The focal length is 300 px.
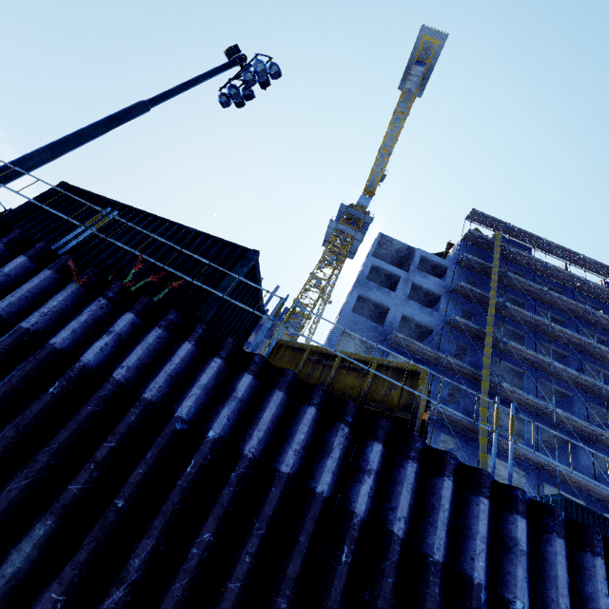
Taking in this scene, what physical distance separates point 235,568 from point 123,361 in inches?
111

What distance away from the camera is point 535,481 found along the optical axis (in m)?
20.0

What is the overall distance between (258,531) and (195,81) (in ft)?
42.2

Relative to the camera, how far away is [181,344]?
4422 mm

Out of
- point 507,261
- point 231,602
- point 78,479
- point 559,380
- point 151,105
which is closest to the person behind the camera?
point 231,602

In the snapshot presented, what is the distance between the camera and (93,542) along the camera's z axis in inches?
121

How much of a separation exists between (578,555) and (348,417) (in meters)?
3.33

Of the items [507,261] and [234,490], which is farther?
[507,261]

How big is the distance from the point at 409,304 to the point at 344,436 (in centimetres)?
2406

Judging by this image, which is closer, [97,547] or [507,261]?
[97,547]

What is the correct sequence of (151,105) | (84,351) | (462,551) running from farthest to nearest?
(151,105) > (84,351) > (462,551)

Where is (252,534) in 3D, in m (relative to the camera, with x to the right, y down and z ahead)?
(-0.57, 2.52, 3.35)

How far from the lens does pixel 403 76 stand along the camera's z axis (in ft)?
131

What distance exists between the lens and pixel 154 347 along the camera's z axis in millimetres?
4359

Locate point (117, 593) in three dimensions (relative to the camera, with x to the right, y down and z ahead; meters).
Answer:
(-1.79, 2.77, 2.92)

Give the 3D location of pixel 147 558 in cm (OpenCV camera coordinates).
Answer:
(-161, 259, 312)

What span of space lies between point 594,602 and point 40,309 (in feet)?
26.1

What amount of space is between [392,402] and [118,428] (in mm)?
4381

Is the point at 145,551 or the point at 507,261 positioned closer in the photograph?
the point at 145,551

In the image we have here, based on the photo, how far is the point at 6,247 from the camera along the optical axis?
4.82 metres

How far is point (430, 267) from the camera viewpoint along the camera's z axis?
1243 inches

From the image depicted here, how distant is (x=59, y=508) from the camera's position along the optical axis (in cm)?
319

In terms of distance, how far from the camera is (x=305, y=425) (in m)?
4.07
